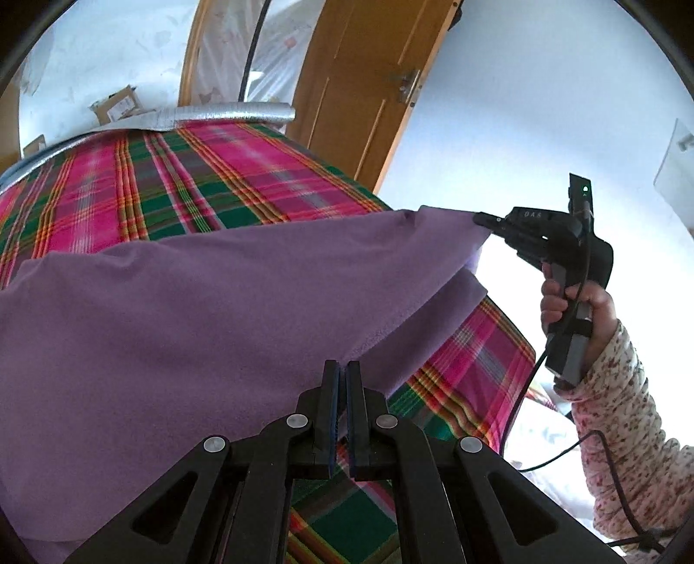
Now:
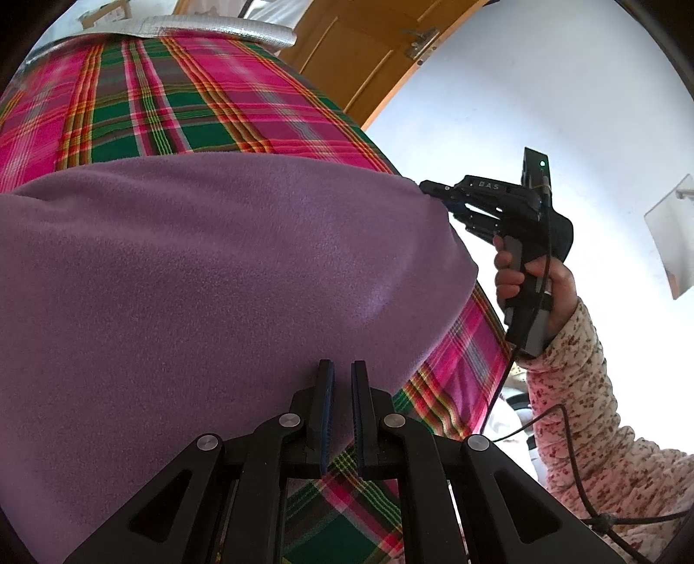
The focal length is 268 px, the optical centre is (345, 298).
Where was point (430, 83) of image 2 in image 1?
[429, 122]
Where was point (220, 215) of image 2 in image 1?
[257, 275]
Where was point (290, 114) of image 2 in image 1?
[302, 188]
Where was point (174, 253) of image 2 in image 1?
[226, 302]
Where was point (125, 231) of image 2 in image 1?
[189, 291]
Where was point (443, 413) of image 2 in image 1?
[457, 410]
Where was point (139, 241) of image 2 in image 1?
[200, 296]
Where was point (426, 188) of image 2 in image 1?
moved
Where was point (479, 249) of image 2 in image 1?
[512, 273]
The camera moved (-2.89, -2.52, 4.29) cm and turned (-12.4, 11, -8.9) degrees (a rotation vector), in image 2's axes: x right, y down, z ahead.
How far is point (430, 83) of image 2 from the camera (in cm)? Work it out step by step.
Same point in image 1: (429, 122)
Lens distortion: too large to triangulate
Estimated depth ~ 89.4 cm
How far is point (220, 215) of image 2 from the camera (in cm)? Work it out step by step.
Same point in image 1: (257, 275)
Lens distortion: too large to triangulate
Estimated depth ~ 12.5 cm
